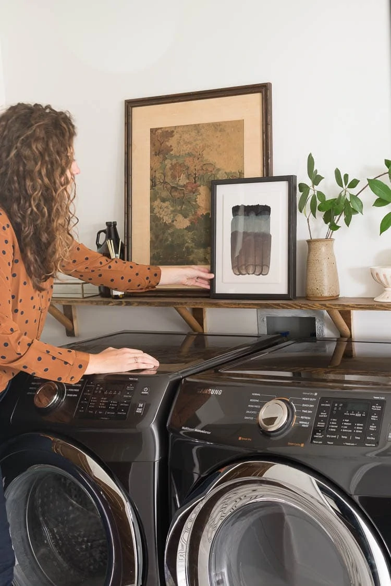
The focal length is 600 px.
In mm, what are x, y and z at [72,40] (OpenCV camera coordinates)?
(-509, -1043, 2465)

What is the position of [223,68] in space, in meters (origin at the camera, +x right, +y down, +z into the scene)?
(0.10, -0.83, 2.21)

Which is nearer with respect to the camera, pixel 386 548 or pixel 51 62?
pixel 386 548

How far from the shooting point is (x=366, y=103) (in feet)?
6.57

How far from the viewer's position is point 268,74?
2.13 m

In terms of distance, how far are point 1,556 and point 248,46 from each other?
5.98ft

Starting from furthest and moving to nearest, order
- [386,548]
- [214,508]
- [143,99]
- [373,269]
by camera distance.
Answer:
[143,99] → [373,269] → [214,508] → [386,548]

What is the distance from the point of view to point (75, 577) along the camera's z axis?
1.71m

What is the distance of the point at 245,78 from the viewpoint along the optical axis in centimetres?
217

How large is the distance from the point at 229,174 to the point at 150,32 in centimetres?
67

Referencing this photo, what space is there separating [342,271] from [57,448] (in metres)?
1.13

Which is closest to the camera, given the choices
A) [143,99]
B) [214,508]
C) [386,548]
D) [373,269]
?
[386,548]

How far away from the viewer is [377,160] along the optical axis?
1998 millimetres

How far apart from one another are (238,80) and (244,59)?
0.07 metres

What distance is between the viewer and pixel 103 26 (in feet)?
7.89

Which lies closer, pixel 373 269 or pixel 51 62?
pixel 373 269

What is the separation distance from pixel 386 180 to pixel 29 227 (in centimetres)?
117

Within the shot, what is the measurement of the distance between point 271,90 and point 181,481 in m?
1.40

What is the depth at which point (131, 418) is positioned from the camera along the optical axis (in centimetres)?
149

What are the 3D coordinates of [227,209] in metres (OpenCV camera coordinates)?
(0.11, -0.30, 2.14)

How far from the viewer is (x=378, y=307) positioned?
1.82 metres

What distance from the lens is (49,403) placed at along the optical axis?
5.29ft
